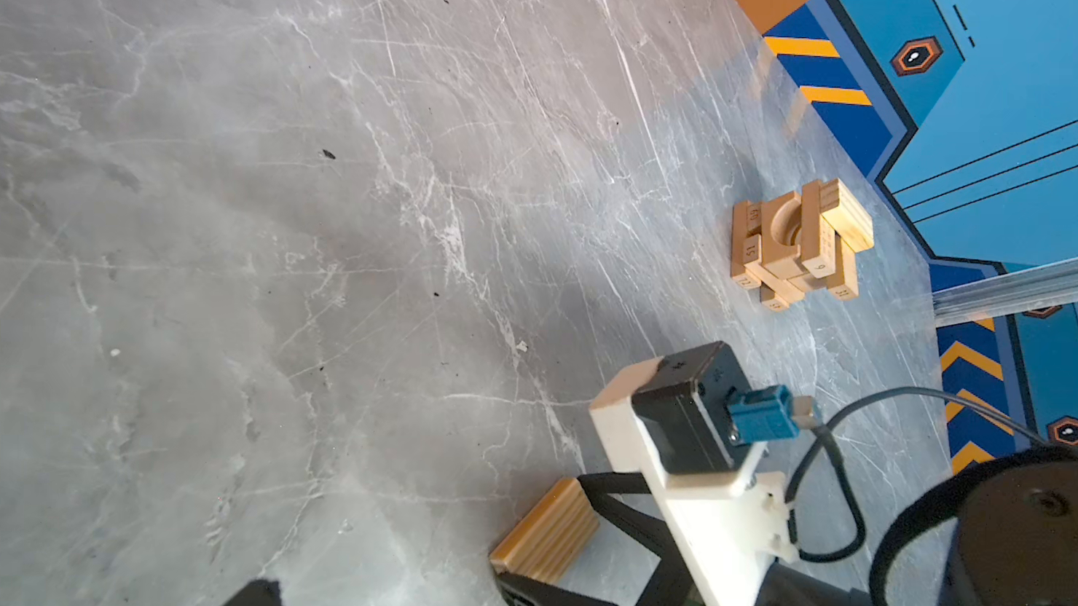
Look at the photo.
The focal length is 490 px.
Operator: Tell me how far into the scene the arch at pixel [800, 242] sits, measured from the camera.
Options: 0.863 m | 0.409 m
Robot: 0.409 m
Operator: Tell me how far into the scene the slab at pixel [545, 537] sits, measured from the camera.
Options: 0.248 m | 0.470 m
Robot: 0.248 m
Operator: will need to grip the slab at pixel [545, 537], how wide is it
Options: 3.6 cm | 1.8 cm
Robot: 3.6 cm
